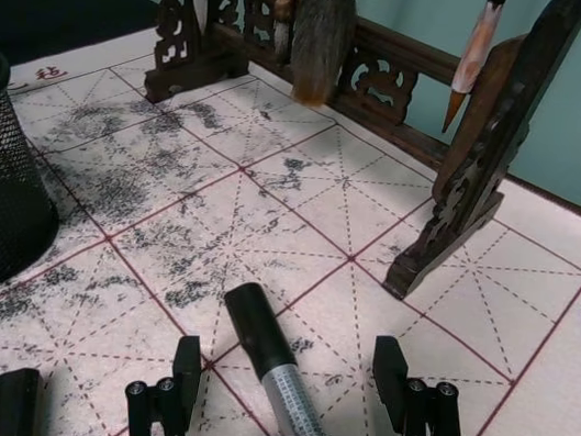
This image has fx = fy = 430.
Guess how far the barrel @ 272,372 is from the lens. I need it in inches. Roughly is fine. 7
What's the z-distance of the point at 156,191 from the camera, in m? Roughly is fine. 0.28
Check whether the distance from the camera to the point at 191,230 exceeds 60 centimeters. No
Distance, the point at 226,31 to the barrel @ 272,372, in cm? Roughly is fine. 26
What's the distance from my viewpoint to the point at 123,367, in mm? 195
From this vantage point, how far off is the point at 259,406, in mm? 188
